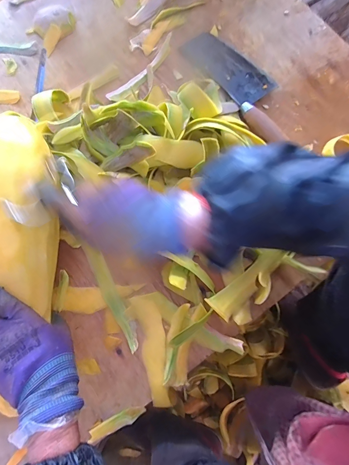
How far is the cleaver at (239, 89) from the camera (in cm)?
49.0
